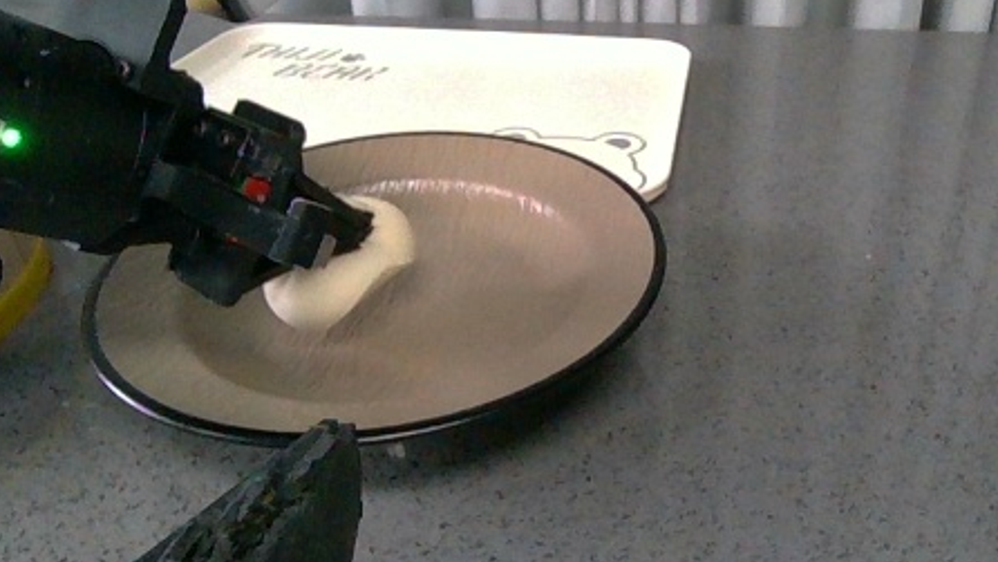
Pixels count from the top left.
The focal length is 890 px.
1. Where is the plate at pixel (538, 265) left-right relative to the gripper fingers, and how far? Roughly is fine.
Close to 5 centimetres left.
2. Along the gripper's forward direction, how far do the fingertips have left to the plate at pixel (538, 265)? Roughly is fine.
The plate at pixel (538, 265) is 26 centimetres ahead.
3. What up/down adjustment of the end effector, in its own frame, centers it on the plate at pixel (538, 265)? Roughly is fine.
Shift 14 centimetres down.
